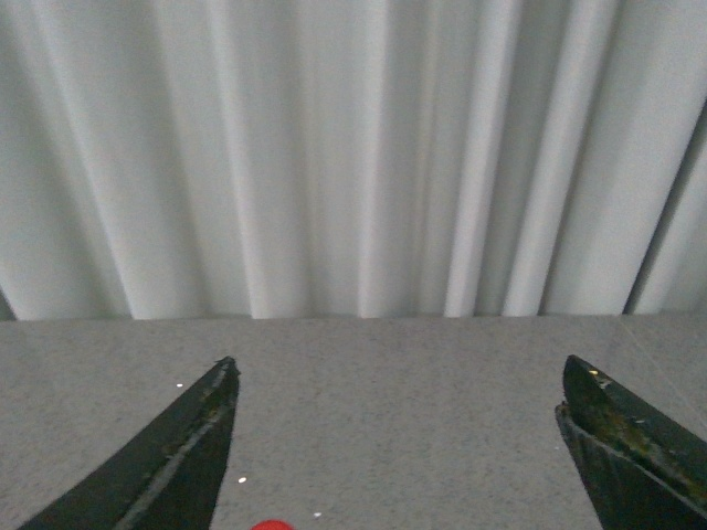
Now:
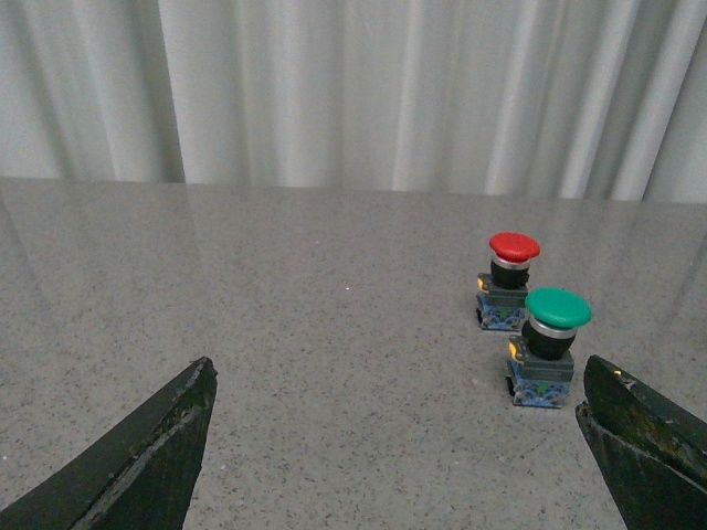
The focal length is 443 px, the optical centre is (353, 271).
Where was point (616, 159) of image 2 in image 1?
[501, 274]
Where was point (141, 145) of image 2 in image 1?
out of view
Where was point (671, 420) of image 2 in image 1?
on the gripper
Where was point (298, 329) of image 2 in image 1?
out of view
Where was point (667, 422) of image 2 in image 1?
on the gripper
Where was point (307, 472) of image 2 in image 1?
out of view
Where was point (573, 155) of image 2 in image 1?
[450, 276]
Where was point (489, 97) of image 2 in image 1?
[346, 223]
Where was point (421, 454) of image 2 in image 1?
out of view
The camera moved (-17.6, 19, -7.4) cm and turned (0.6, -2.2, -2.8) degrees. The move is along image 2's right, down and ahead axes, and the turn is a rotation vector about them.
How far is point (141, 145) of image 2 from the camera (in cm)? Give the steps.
In image 1: out of view, so can't triangulate
Depth by eye ≈ 65.2 cm
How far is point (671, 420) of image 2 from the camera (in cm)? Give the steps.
In image 1: it moves with the camera, so can't triangulate
Depth by eye ≈ 7.6 cm
